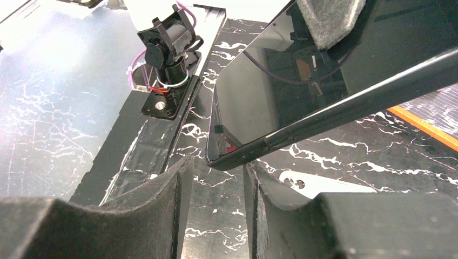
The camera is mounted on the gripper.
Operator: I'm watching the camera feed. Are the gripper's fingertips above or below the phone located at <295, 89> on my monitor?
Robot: below
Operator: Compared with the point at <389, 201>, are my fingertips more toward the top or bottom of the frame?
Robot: top
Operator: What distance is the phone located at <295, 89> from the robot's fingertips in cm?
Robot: 7.2 cm
